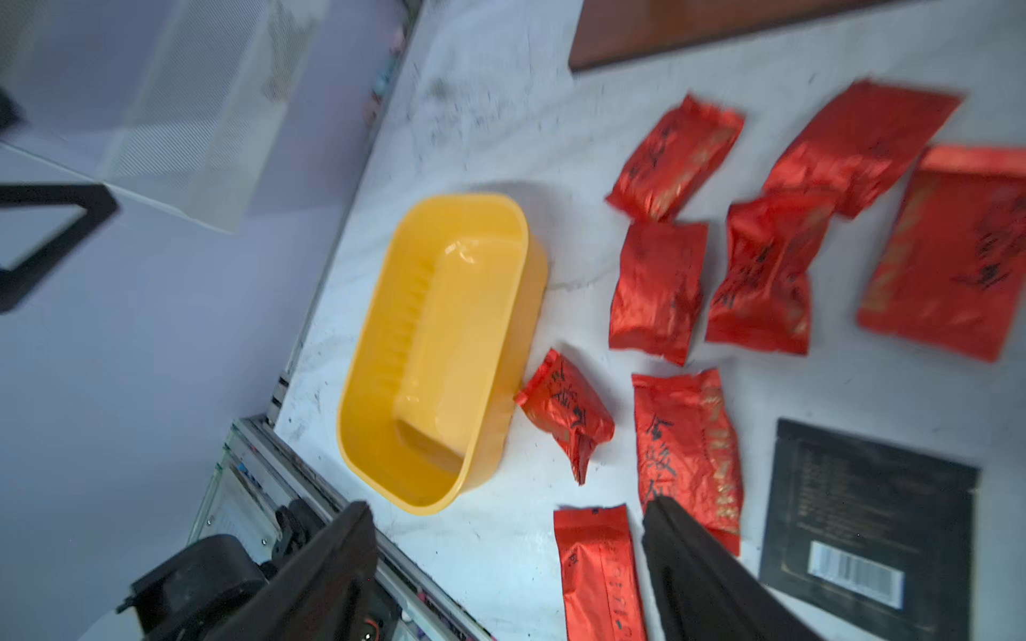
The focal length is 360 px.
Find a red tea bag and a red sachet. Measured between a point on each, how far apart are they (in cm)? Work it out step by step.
Red tea bag: pixel (657, 299), depth ≈ 25.0 cm
Red sachet: pixel (682, 152), depth ≈ 26.8 cm
Offset across the image ≈ 10.6 cm
Depth offset = 26.8 − 25.0 = 1.8 cm
Distance = √(offset across the image² + depth offset²) = √(10.6² + 1.8²) = 10.8 cm
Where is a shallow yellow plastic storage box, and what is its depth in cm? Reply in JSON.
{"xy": [440, 359], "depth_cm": 37.3}
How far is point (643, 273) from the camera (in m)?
0.256
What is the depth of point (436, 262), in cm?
39.6
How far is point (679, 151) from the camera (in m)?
0.269
